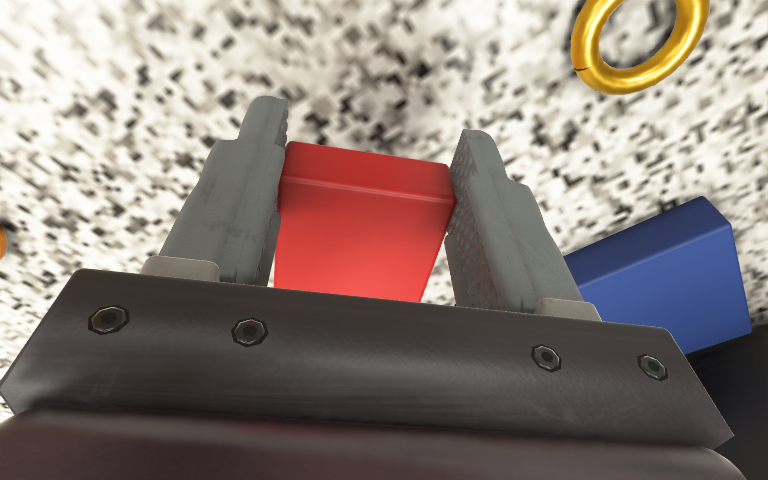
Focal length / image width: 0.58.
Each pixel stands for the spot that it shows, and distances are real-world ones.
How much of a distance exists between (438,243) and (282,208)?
0.052m

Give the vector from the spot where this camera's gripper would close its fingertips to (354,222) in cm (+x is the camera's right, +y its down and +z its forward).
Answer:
(-0.5, 2.4, -0.8)

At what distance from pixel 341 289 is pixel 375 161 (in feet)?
0.158

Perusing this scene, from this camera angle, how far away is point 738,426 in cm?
25.4

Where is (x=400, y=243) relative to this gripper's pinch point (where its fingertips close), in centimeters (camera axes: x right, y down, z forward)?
(1.0, 3.1, -0.2)

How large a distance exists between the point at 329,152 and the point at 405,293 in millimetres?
58

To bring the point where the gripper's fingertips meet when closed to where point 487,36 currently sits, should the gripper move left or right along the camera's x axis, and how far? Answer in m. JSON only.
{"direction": "right", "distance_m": 0.044}

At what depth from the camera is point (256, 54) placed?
171 mm

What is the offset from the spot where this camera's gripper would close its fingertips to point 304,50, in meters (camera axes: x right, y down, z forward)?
(-0.026, -0.042, 0.020)

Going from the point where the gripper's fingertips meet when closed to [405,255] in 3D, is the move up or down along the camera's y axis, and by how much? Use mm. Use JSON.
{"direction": "down", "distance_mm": 35}

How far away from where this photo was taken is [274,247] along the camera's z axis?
4.82 inches

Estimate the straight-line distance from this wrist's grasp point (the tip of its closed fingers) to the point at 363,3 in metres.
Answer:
0.056

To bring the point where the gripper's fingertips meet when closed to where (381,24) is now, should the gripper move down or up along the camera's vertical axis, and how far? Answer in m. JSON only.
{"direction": "up", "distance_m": 0.050}

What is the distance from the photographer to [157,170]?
0.667ft

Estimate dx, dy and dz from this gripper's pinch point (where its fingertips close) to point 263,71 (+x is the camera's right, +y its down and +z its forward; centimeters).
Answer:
(-4.2, -3.6, 2.5)

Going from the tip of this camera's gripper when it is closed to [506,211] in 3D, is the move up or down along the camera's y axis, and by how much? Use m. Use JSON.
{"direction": "down", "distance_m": 0.022}

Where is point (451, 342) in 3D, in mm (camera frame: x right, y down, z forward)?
(10, 15, 66)

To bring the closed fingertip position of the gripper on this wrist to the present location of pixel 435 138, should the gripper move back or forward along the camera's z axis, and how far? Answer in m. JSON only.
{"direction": "forward", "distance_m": 0.047}

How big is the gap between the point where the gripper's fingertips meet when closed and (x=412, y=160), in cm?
1.4

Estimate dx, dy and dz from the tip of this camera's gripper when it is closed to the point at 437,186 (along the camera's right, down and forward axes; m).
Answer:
(0.021, 0.013, -0.009)
